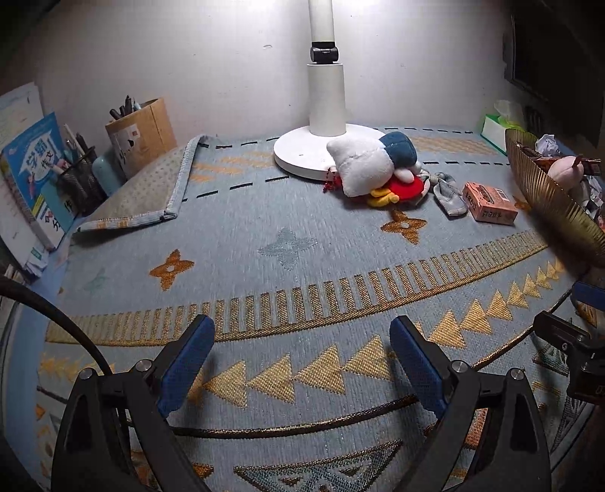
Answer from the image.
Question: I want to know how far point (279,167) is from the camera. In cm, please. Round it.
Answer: 26 centimeters.

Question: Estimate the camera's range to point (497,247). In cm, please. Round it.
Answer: 15 centimeters.

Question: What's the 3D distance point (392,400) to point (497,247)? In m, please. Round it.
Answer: 0.16 meters.

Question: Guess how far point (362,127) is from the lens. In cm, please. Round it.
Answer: 30 centimeters.

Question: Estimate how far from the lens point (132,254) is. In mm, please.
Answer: 191 millimeters.

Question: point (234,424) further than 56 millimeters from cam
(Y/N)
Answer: Y.

